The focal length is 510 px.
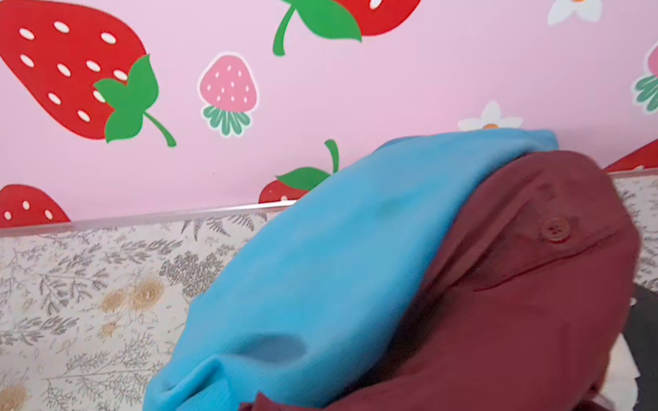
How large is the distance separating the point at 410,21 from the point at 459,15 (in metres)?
0.045

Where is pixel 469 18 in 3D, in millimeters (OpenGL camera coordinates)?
(128, 161, -488)

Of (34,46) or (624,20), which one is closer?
(624,20)

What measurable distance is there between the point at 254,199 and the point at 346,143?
0.148 meters

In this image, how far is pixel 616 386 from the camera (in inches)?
12.77

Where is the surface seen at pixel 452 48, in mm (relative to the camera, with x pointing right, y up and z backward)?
(117, 141, -508)

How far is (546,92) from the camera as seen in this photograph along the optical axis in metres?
0.529

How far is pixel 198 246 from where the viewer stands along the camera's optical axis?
0.608 metres

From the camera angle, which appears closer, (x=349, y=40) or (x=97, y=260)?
(x=349, y=40)

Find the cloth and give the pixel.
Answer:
[442,401]

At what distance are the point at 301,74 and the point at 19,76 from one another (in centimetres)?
33.1

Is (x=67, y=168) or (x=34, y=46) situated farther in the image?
(x=67, y=168)

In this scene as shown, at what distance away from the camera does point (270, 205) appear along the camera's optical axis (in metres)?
0.649

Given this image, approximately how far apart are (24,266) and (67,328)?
0.151 metres

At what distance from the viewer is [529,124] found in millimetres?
552

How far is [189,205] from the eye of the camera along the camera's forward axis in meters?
0.677

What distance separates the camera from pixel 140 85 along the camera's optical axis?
56.7 cm

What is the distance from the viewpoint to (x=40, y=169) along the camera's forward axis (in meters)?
0.664
